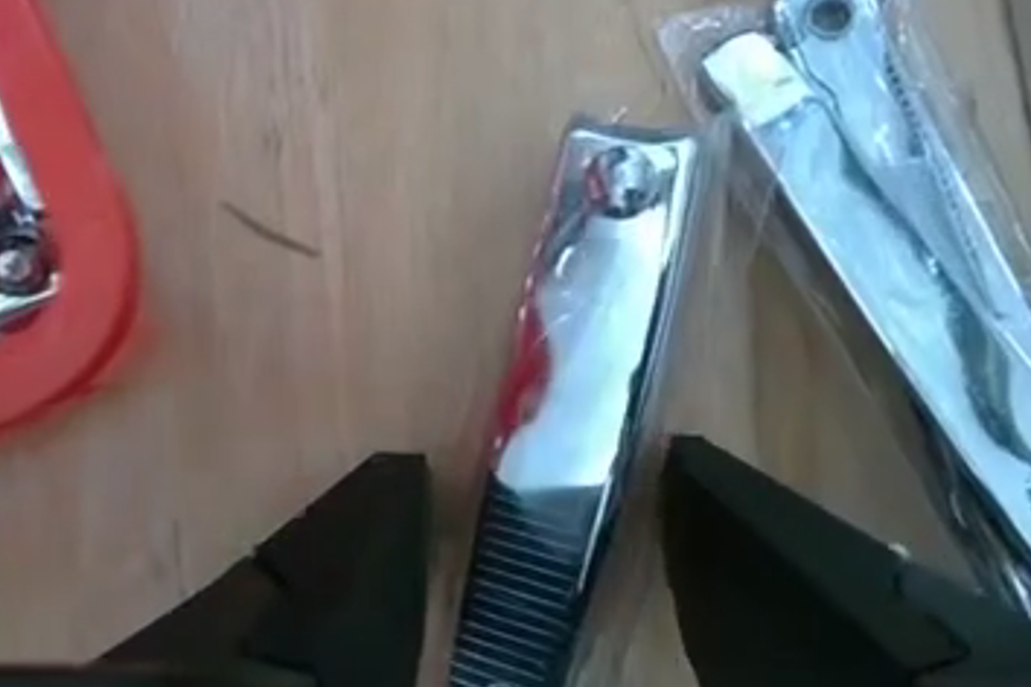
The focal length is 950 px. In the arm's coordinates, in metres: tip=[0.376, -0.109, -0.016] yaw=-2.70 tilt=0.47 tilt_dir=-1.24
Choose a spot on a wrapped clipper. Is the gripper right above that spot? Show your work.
Wrapped clipper: pixel (578, 359)
Spot straight below the gripper: (540, 472)
Offset right in the image ≈ 0.001 m
Offset up in the image ≈ 0.012 m
Image right, in the arm's axes = (cos(yaw), sin(yaw)) = (cos(-2.70), sin(-2.70)) = (-0.904, -0.427)
Image up, in the arm's axes = (-sin(yaw), cos(yaw)) = (0.427, -0.904)
Move = offset right × image right + offset up × image up = 0.001 × (-0.904, -0.427) + 0.012 × (0.427, -0.904) = (0.004, -0.011) m
Target = tip + move = (0.376, -0.109) + (0.004, -0.011) = (0.380, -0.120) m
Distance to move = √(0.004² + (-0.011)²) = 0.012 m
Lined up (within 0.02 m)? 0.012 < 0.02, so yes
